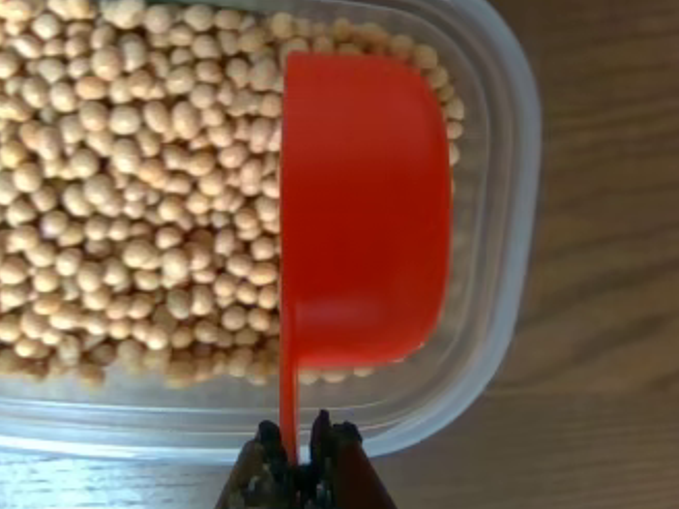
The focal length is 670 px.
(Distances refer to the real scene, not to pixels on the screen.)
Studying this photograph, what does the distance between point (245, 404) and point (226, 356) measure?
0.047ft

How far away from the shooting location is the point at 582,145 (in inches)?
9.24

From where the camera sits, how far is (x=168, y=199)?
163mm

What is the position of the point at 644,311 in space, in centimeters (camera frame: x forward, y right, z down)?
(25.3, 11.0, 2.1)

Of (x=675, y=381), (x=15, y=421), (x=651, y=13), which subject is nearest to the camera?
(x=15, y=421)

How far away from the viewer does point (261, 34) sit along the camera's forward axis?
0.157 m

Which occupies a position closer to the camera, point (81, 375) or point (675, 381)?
point (81, 375)

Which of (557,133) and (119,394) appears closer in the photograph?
(119,394)

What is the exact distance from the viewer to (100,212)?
0.510ft

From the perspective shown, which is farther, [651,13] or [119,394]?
[651,13]

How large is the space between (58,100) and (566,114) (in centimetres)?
16.3

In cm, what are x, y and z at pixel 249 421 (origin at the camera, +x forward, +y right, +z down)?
(16.5, -2.2, 4.1)

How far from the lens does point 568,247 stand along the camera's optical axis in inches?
9.53

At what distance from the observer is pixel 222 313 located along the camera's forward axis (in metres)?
0.177

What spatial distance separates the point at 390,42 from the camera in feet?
0.533

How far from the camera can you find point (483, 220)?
164 mm

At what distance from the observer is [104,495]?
0.230 m

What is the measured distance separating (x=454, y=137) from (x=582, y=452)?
6.00 inches

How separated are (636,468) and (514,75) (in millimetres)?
184

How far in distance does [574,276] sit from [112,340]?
161mm

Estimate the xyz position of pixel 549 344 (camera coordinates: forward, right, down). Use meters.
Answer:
(0.249, 0.075, 0.032)

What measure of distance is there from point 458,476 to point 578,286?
0.082m

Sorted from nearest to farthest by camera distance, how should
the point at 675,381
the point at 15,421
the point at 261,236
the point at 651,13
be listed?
the point at 15,421
the point at 261,236
the point at 651,13
the point at 675,381
